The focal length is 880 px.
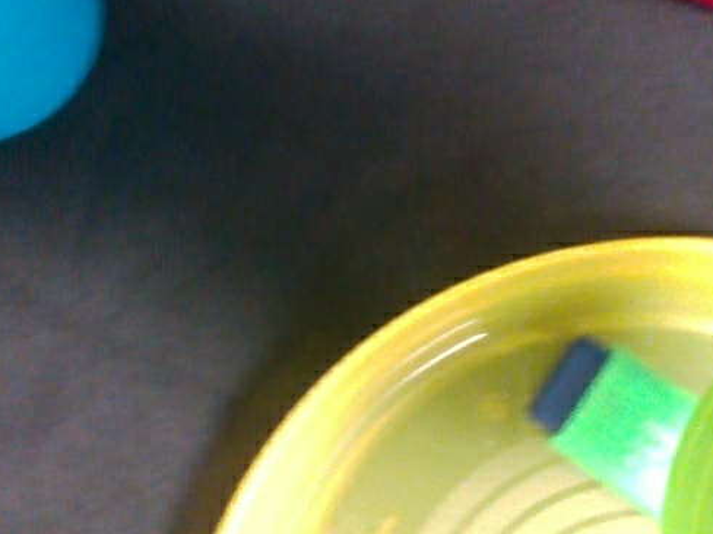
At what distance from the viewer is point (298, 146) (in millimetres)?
188

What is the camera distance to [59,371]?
0.626 feet

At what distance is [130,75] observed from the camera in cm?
18.9

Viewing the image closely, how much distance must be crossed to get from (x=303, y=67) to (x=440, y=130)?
0.032 metres

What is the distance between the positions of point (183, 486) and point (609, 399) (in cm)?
9.0

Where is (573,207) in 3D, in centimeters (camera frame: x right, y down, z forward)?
(4.6, -1.2, 18.5)

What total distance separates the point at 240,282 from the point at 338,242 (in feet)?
0.073

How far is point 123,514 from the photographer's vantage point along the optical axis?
0.190 metres

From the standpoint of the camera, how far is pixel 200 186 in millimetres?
189

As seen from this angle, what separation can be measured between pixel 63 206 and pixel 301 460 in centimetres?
7.4

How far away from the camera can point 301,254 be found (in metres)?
0.188

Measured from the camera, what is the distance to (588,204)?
185 millimetres

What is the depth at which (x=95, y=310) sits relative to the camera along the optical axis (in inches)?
7.49

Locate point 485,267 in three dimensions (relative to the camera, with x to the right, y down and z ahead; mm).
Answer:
(27, 0, 186)

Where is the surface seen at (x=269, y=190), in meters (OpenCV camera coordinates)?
(-0.018, -0.016, 0.188)

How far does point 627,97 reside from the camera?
184 mm

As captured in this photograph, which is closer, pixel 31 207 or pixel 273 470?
pixel 273 470

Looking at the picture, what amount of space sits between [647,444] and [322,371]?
67 mm

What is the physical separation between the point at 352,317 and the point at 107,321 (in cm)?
5.2
